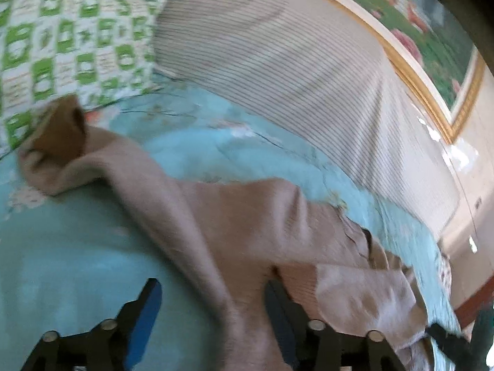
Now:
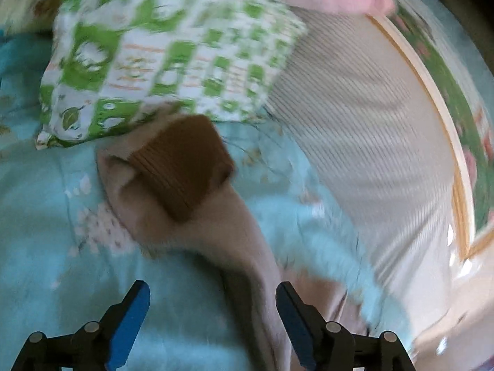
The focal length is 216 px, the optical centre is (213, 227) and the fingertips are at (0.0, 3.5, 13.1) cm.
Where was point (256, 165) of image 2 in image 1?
[155, 117]
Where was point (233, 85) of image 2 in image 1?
[104, 68]
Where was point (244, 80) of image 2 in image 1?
[114, 60]
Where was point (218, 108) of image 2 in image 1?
[100, 89]
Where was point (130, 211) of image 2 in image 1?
[38, 178]
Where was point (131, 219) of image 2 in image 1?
[40, 182]
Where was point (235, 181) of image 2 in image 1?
[134, 134]
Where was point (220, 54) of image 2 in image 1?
[79, 53]
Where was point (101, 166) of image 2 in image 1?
[20, 159]
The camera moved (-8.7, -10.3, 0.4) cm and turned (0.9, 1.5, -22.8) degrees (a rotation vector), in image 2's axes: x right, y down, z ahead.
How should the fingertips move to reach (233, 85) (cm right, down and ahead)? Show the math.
Same point in image 1: (104, 68)
Lens distortion: too large to triangulate
Depth by eye ≈ 22.0 cm
Right of the camera ≈ 2.4 cm
Down from the camera ≈ -17.2 cm
From the fingertips = (right, down, depth) − fingertips = (2.4, -17.2, 22.0) − (0.0, 3.5, 13.1) = (2.4, -20.7, 8.9) cm
Between the fingers? no
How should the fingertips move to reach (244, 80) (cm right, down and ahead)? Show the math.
Same point in image 1: (114, 60)
Lens distortion: too large to triangulate
Depth by eye ≈ 22.5 cm
Right of the camera ≈ 4.0 cm
Down from the camera ≈ -18.6 cm
From the fingertips = (right, down, depth) − fingertips = (4.0, -18.6, 22.5) − (0.0, 3.5, 13.1) = (4.0, -22.1, 9.4) cm
Between the fingers? no
